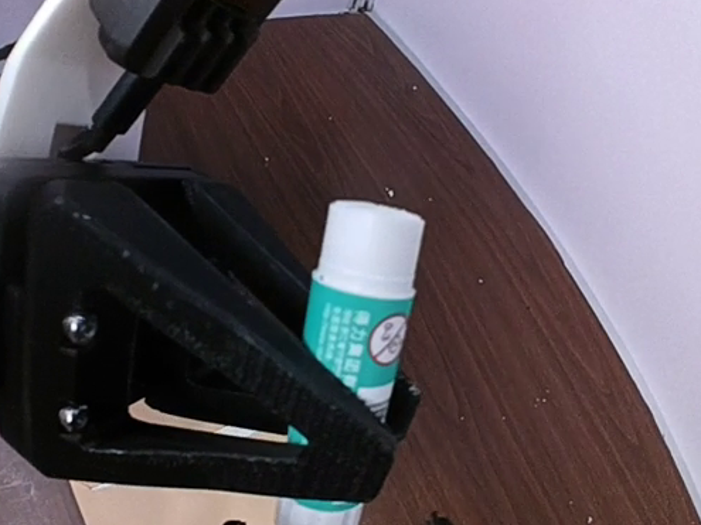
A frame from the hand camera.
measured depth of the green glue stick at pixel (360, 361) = 85 mm
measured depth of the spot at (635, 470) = 437 mm
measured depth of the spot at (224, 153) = 503 mm
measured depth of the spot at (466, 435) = 412 mm
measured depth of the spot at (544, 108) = 558 mm
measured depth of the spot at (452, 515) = 369 mm
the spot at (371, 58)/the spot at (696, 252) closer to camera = The spot at (696, 252)
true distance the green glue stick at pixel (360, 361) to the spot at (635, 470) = 519 mm
